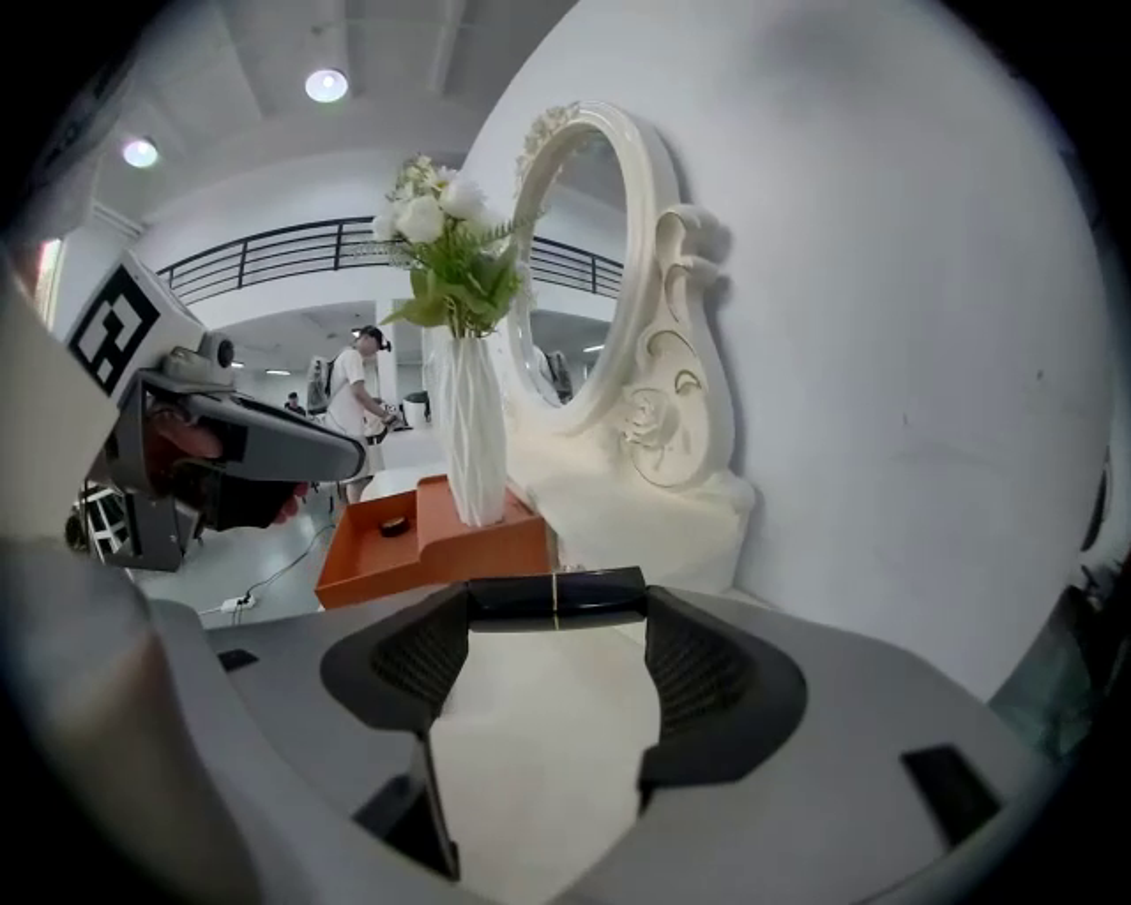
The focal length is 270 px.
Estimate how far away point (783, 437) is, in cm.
21.5
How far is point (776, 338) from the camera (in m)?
0.205
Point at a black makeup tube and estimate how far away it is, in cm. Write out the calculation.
Position in the image: (592, 593)
Edge pixels: (555, 573), (559, 628)
Apparent size = sqrt((559 - 555)**2 + (628 - 573)**2) = 55 px
Actual size ~ 1.7 cm
Depth = focal length * actual size / apparent size = 270 * 1.7 / 55 = 8.3 cm
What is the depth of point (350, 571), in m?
0.289
